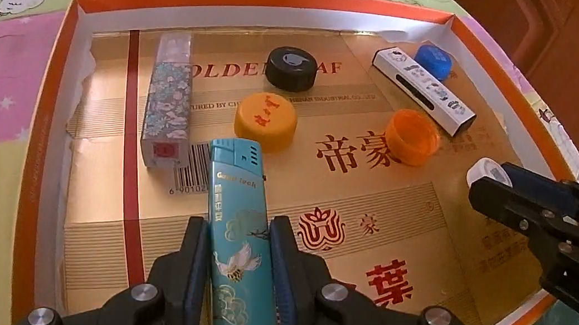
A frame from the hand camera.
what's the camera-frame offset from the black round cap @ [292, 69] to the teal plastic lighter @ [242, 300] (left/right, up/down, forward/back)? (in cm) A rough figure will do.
left by 3 / down by 9 / back by 8
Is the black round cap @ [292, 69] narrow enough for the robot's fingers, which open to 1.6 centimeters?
No
